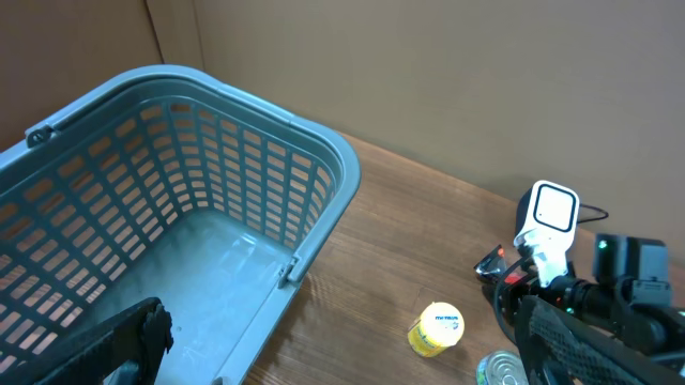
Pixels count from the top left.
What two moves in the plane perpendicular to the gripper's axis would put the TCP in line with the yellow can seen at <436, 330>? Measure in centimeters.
Right by 12.4 centimeters; down by 29.5 centimeters.
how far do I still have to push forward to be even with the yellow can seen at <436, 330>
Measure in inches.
10.3 inches.
